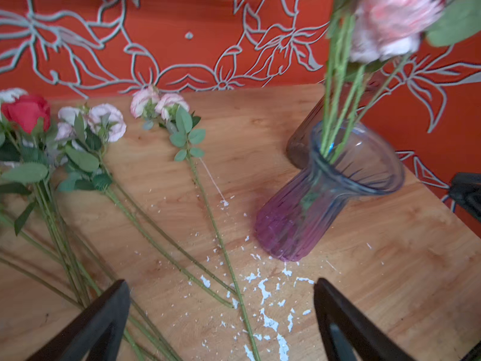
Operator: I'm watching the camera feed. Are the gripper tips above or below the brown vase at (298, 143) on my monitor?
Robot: The gripper tips appear below the brown vase at (298, 143) in the image.
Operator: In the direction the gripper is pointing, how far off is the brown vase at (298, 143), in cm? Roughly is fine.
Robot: The brown vase at (298, 143) is 40 cm ahead.
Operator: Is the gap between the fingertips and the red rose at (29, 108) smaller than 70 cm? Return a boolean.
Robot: True
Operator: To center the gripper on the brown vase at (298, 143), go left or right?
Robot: Going by the photo, right.
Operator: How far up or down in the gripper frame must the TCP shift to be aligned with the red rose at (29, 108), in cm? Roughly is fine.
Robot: You'd move 4 cm up.
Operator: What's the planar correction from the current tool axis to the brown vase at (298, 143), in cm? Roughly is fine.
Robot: Shift 19 cm right and 7 cm down.
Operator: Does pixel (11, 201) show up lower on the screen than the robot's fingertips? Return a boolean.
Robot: False.
